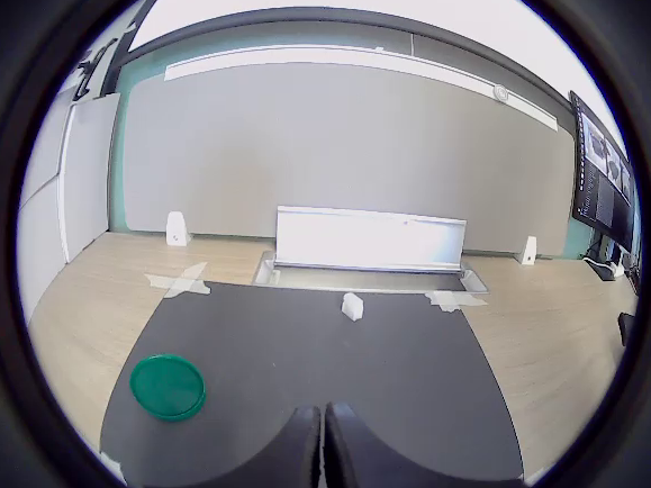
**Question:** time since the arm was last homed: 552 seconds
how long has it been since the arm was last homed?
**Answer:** 552 seconds

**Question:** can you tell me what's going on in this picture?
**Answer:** it's a wide-angle view of a light wood desk with a dark mat taped onto it, a round green dish or lid and a small white object on the mat, and a grey panel behind.

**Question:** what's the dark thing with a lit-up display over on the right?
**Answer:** it's a computer monitor.

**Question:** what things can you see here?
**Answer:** there's a desk, a dark mat, bits of tape, a round green dish or lid, a small white object, an open white flap, a grey panel, a screen and dark gripper fingers.

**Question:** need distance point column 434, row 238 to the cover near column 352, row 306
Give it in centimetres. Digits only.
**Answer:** 21.8

